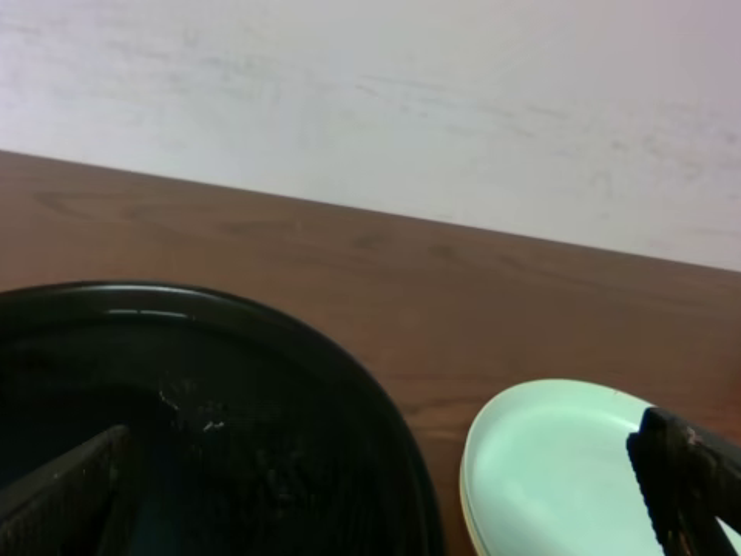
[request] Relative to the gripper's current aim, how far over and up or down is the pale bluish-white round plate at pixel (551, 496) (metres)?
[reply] 0.104 metres to the right, 0.169 metres down
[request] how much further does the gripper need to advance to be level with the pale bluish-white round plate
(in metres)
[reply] about 0.142 metres
